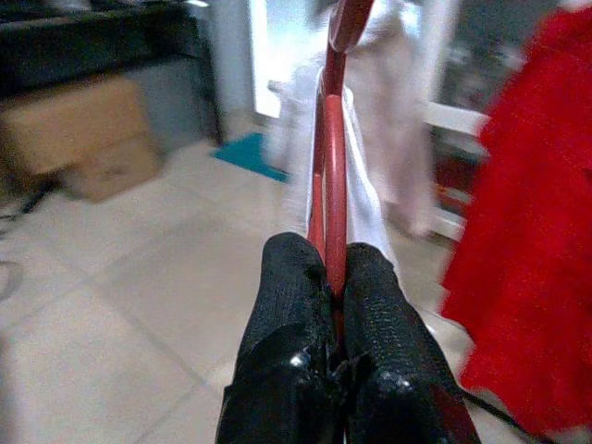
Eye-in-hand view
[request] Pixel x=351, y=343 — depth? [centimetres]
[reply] 6.5 cm
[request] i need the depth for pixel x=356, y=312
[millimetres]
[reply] 70 mm
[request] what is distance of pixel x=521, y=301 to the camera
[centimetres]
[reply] 56.6 cm
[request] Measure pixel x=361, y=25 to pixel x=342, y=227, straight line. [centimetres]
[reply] 5.2 cm
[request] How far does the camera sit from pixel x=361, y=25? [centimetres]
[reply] 9.4 cm
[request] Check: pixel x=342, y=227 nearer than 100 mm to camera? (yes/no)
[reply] Yes
